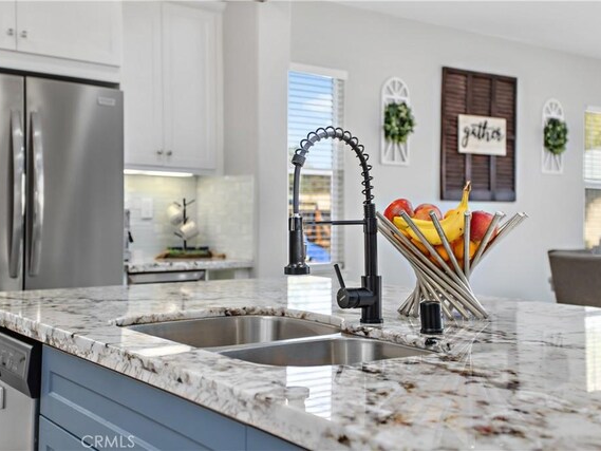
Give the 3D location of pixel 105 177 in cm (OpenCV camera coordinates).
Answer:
(-100, -24, 350)

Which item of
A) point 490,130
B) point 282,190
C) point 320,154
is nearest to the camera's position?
point 282,190

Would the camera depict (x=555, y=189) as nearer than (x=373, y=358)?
No

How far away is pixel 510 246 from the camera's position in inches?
248

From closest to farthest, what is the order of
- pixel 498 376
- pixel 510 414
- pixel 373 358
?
pixel 510 414 < pixel 498 376 < pixel 373 358

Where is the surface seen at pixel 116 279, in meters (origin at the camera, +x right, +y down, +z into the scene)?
(-0.95, 0.28, 3.53)

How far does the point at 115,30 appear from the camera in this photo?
363 centimetres

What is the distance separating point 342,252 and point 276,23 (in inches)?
72.3

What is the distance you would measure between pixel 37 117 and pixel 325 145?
94.4 inches

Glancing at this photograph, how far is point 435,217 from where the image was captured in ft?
5.17

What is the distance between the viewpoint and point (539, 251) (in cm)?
656

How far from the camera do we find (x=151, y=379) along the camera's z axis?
44.3 inches

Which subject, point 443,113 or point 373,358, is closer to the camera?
point 373,358

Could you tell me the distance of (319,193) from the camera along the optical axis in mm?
5132

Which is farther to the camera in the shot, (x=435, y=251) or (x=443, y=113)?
(x=443, y=113)

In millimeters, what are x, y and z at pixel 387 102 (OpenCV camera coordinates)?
(685, -970, 5439)

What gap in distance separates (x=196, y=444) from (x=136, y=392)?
216 mm

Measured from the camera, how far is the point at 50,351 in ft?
5.18

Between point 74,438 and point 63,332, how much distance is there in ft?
0.77

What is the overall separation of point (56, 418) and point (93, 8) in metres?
2.61

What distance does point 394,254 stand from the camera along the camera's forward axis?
5.56 metres

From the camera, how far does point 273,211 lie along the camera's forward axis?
418 centimetres

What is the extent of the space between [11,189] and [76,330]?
197 centimetres
